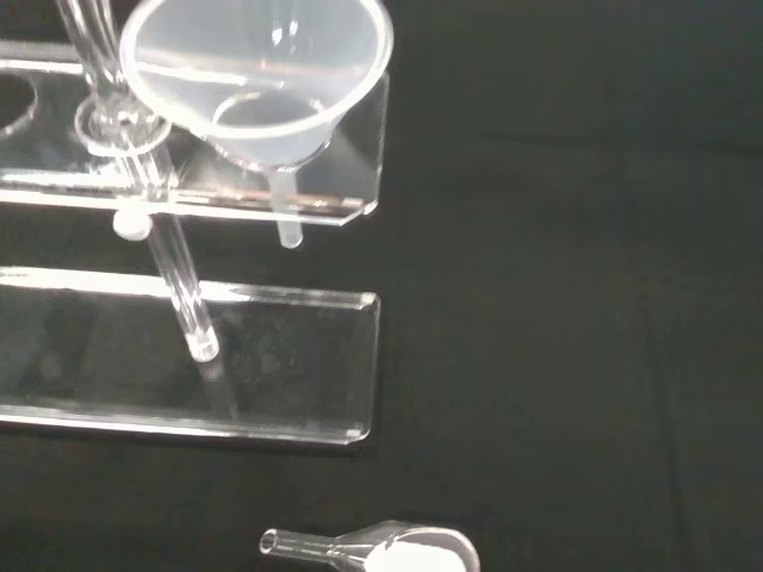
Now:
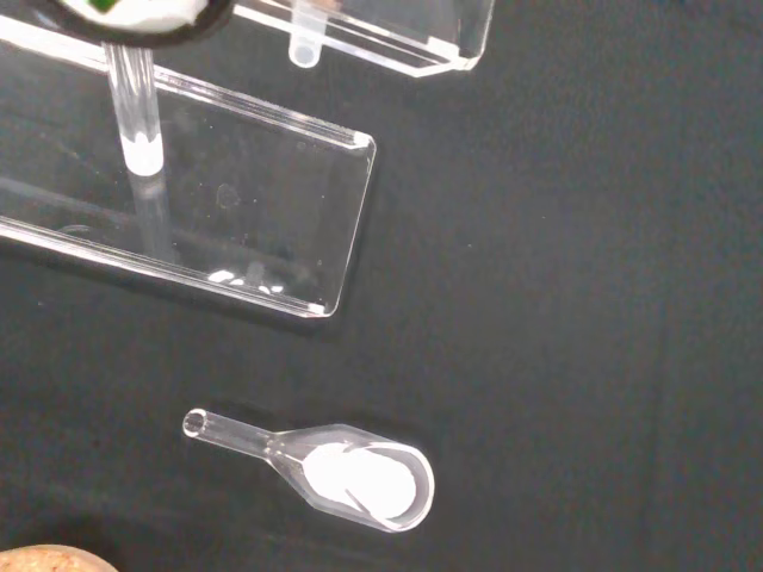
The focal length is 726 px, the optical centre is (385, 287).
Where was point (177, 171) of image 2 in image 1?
[230, 352]
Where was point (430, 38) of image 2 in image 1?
[345, 198]
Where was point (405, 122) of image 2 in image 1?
[400, 278]
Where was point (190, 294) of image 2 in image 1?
[252, 444]
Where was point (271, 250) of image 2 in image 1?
[310, 397]
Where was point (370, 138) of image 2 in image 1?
[374, 296]
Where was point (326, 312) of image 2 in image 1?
[361, 435]
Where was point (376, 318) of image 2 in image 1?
[404, 433]
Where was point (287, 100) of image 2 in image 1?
[305, 283]
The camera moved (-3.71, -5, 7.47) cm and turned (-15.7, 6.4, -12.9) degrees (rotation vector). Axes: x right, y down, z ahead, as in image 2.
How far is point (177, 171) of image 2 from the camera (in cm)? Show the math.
In image 1: (230, 352)
Lens distortion: small
Corrected for the turn = (230, 352) rotated by (15.7, -6.4, 12.9) degrees = (151, 104)
Disparity in y = 104 - 171 = -67 px
Pixels from centre = 104 - 287 = -183 px
Depth = (focal length · move down - pixels from centre · move ahead) / disparity = (726 · (-5) - (-183) · 7.47) / (-67) = (-3630 - (-1367.01)) / (-67) = -2262.99 / (-67) = 33.8 cm
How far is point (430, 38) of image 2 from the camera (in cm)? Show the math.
In image 1: (345, 198)
Lens distortion: small
Corrected for the turn = (345, 198) rotated by (15.7, -6.4, 12.9) degrees = (303, -35)
Disparity in x = 303 - 430 = -127 px
Pixels from centre = 303 - 385 = -82 px
Depth = (focal length · move right - pixels from centre · move ahead) / disparity = (726 · (-3.71) - (-82) · 7.47) / (-127) = (-2693.46 - (-612.54)) / (-127) = -2080.92 / (-127) = 16.4 cm
